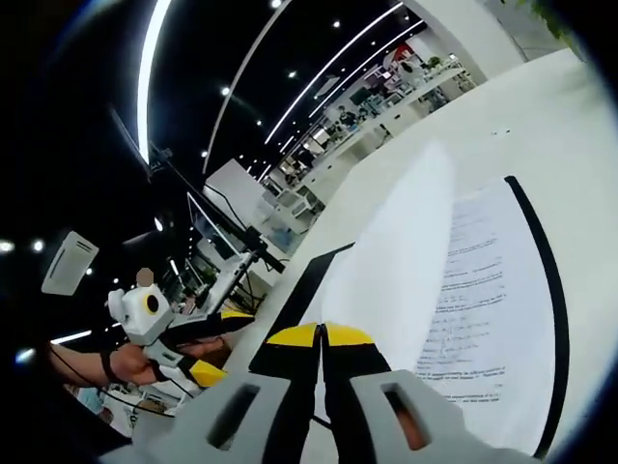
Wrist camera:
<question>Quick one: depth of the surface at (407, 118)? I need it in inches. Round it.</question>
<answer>The depth is 68 in.</answer>
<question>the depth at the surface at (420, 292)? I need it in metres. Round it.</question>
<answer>I'd estimate 0.19 m.</answer>
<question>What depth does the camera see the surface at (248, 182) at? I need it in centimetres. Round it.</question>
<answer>I'd say 459 cm.</answer>
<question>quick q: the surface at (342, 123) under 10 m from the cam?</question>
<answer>yes</answer>
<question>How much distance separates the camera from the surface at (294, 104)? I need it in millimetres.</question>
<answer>Its depth is about 4402 mm.</answer>
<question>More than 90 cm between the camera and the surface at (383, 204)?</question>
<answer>no</answer>
